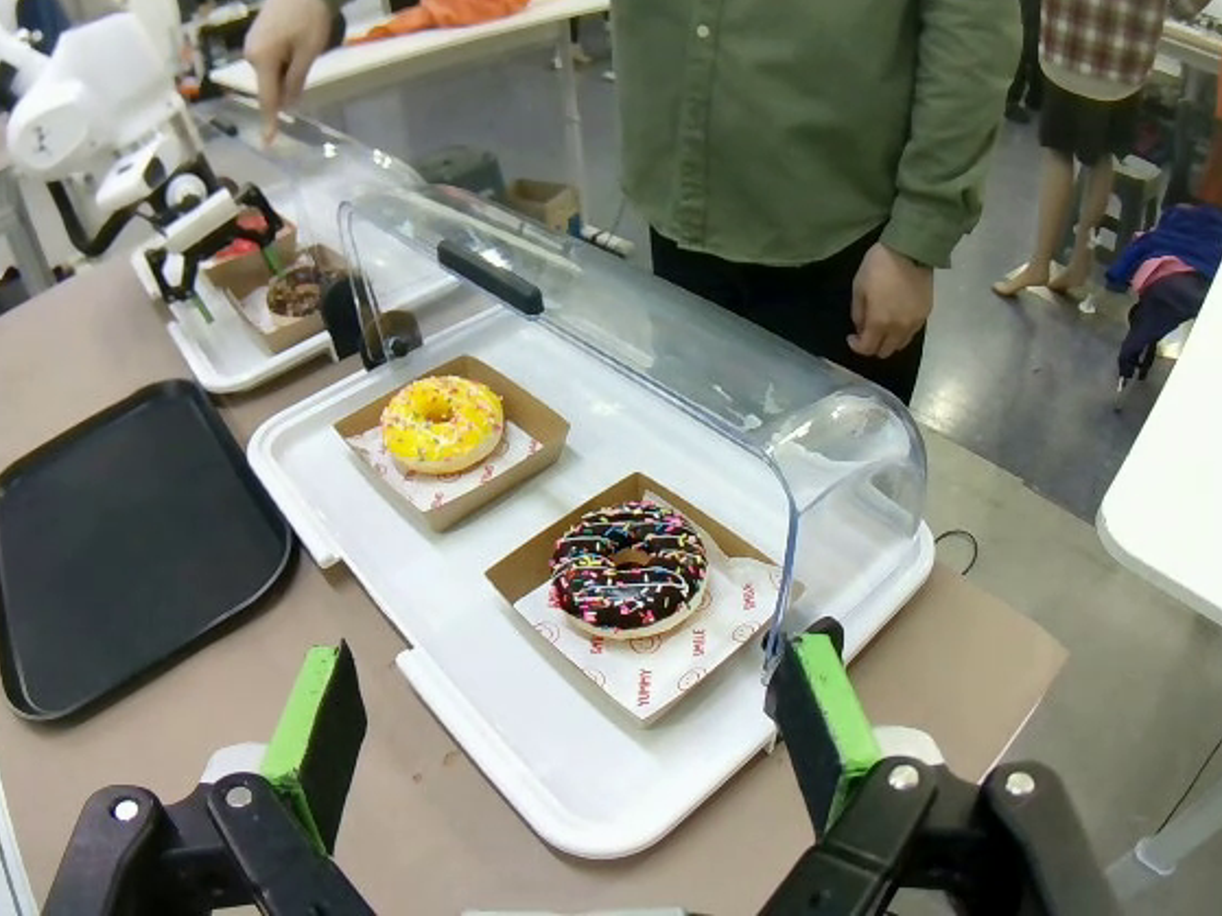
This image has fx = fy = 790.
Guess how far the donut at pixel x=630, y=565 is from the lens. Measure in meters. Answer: Approximately 0.456 meters.
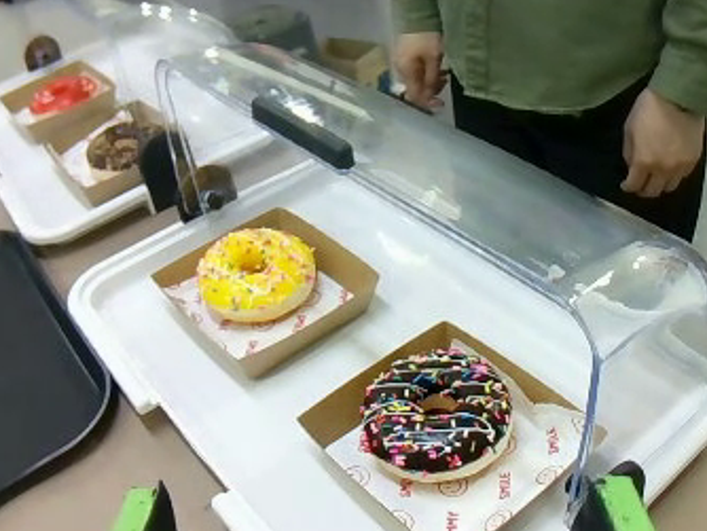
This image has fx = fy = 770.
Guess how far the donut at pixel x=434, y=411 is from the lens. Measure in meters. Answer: Approximately 0.456 meters.
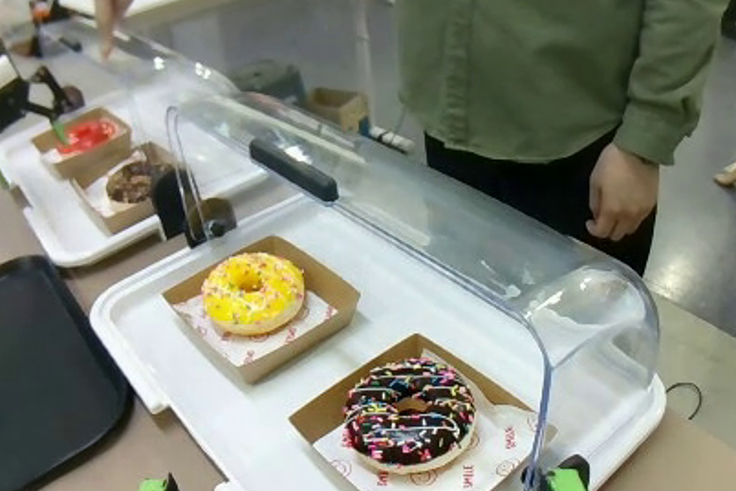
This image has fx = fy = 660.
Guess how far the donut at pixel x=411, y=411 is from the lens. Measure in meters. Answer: Approximately 0.456 meters.
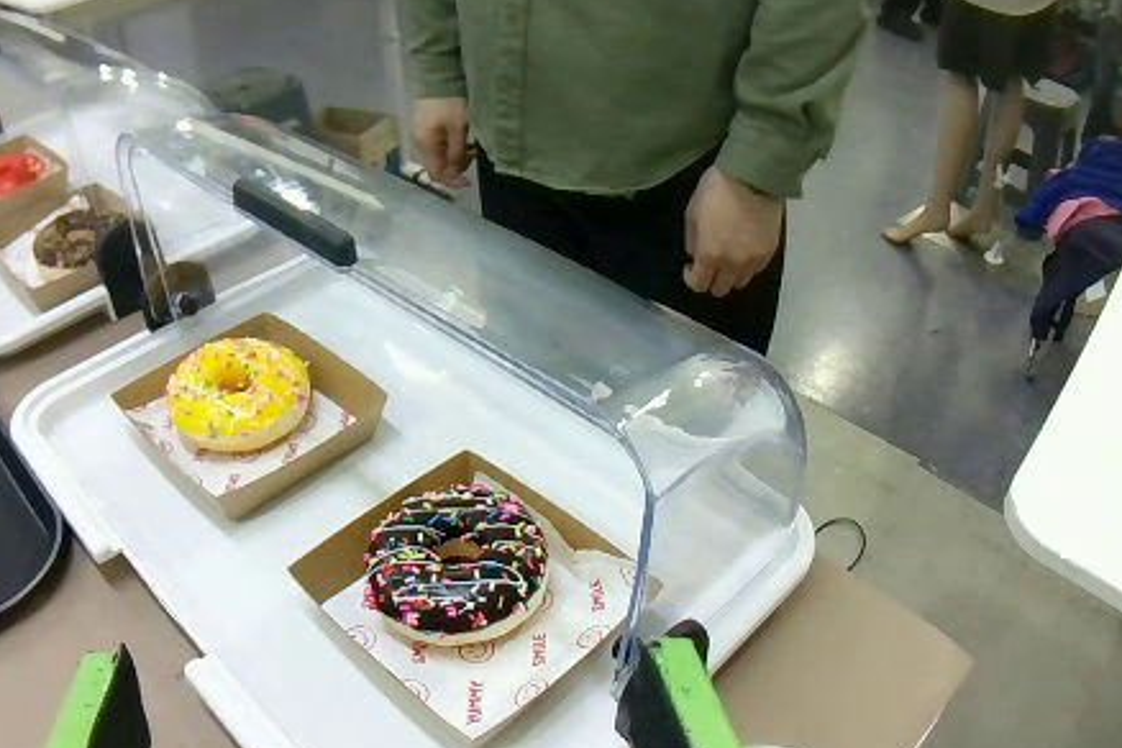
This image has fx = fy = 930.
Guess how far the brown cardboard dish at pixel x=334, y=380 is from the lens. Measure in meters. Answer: Approximately 0.604 meters.
